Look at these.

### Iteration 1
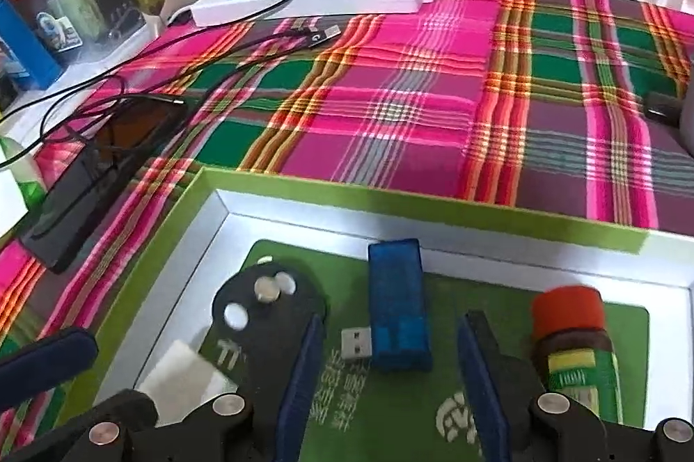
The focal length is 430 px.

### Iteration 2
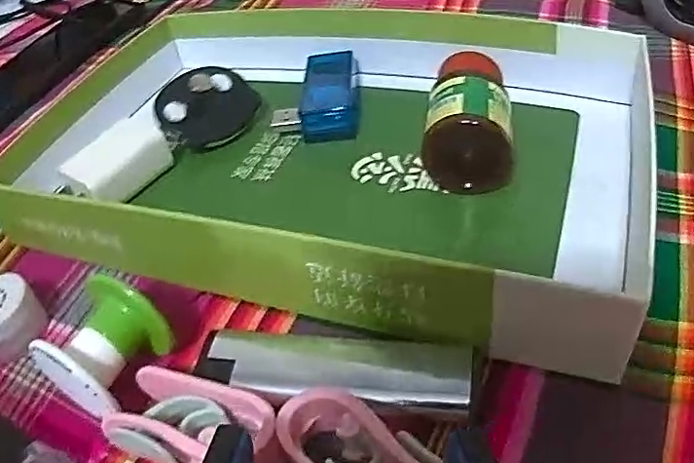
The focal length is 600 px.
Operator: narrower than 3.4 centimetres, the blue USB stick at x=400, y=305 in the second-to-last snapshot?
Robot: Yes.
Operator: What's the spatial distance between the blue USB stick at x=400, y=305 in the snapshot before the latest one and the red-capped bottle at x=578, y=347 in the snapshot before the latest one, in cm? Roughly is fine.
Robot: I get 7 centimetres.
